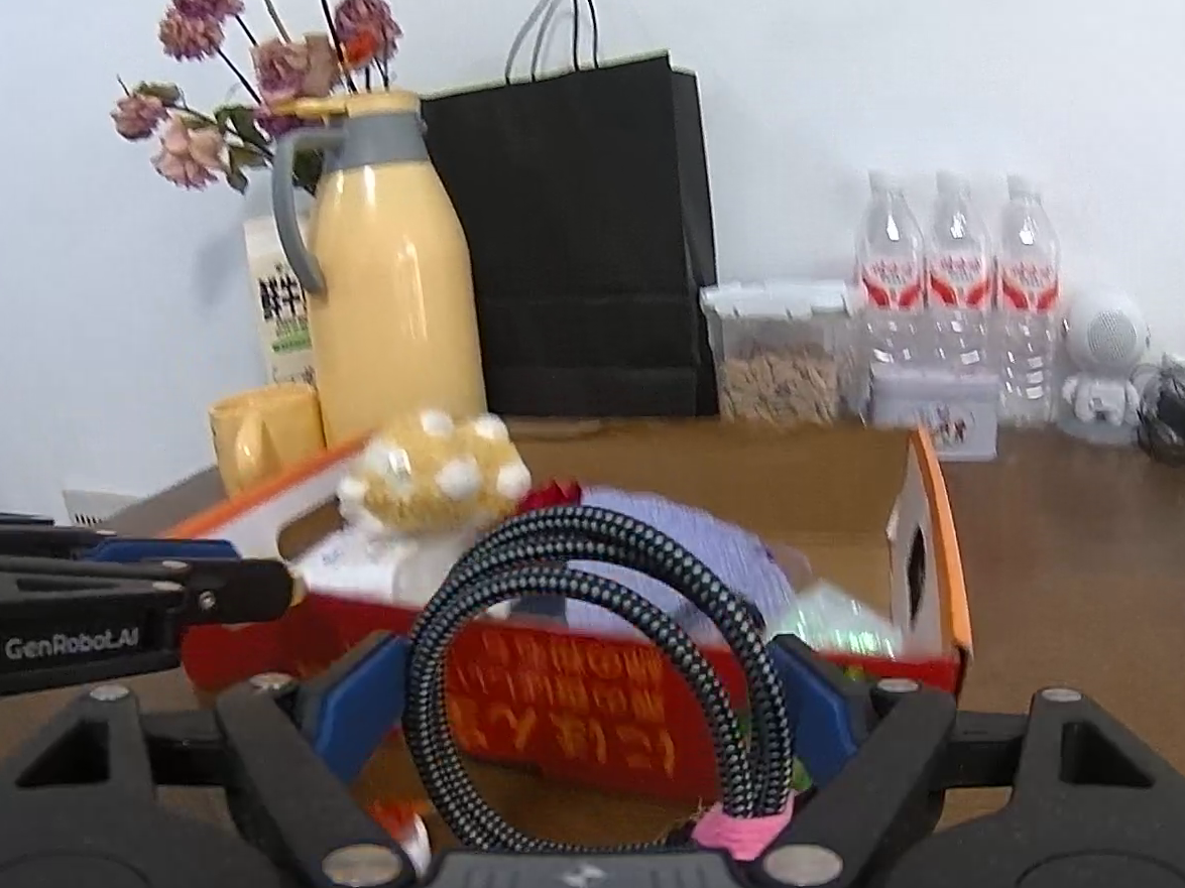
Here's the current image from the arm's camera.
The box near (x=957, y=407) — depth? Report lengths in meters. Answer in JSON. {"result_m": 0.530}
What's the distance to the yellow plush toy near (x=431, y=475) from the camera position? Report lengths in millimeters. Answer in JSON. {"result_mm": 332}
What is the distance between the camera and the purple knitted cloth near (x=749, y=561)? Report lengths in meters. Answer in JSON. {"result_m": 0.326}
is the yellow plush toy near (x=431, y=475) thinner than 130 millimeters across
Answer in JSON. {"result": true}
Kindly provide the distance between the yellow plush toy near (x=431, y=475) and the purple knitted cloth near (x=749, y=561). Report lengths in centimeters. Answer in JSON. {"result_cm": 14.7}
